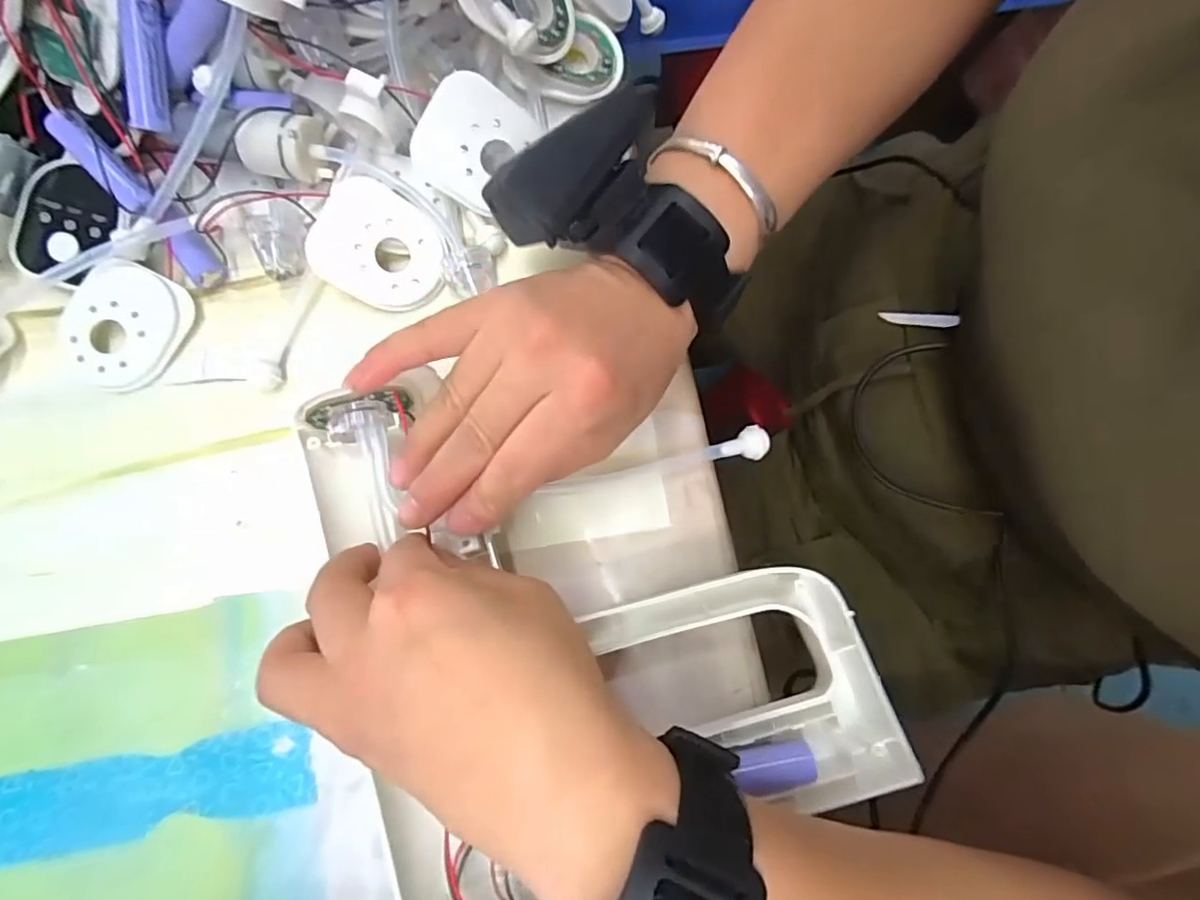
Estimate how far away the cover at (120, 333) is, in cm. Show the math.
Opposite edges: (155, 271), (86, 382)
True span ≈ 5.8 cm
Span in the image = √((155 − 86)² + (382 − 271)²) = 131 px
Focal length ≈ 600 px
Depth = focal length × true span ÷ span in the image = 600 × 5.8 ÷ 131 = 26.6 cm
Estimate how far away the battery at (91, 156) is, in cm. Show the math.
Opposite edges: (50, 111), (145, 207)
True span ≈ 5.9 cm
Span in the image = √((145 − 50)² + (207 − 111)²) = 135 px
Depth = focal length × true span ÷ span in the image = 600 × 5.9 ÷ 135 = 26.2 cm
